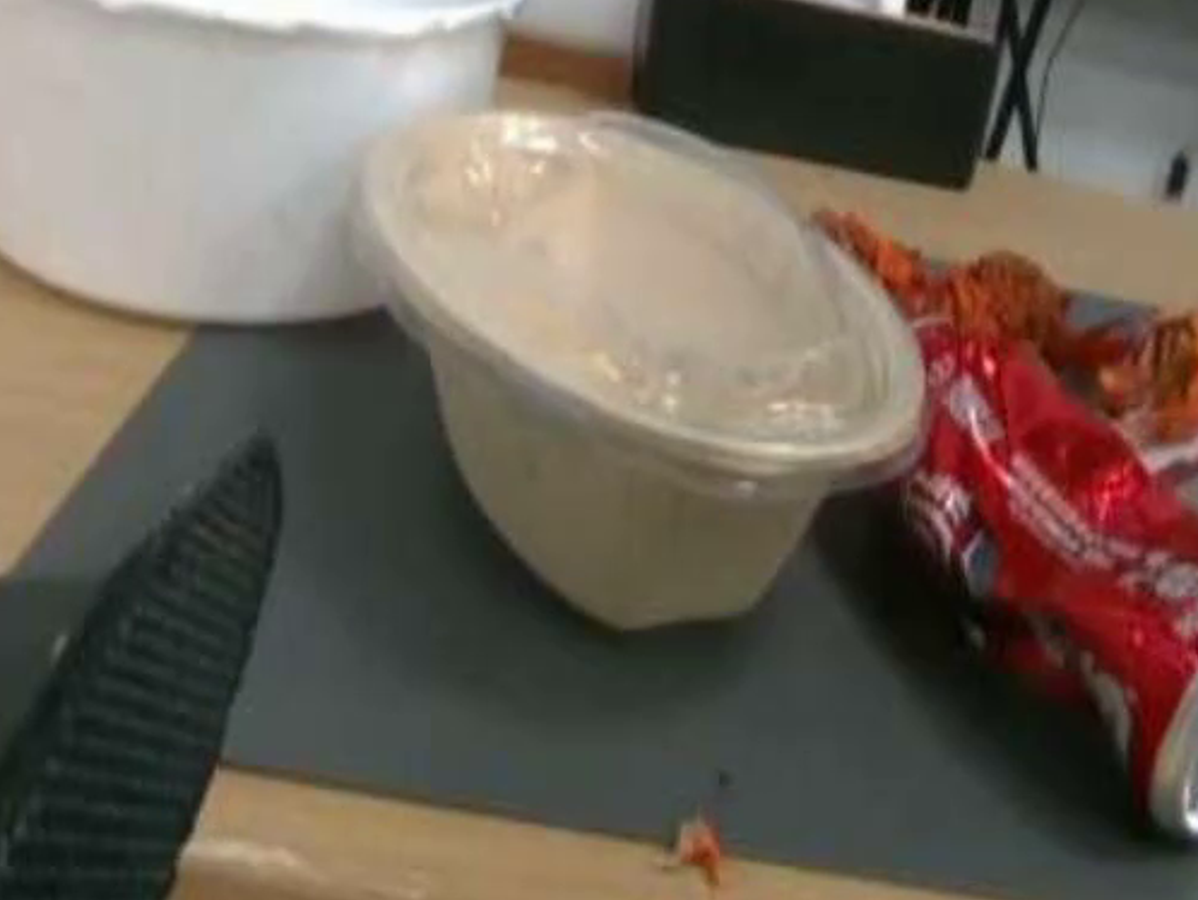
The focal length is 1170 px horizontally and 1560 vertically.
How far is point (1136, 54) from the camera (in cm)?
288.4
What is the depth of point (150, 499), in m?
0.324
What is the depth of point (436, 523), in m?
0.340
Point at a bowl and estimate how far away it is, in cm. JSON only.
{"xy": [641, 354], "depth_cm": 27.7}
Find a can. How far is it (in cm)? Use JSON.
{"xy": [1105, 571], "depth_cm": 29.7}
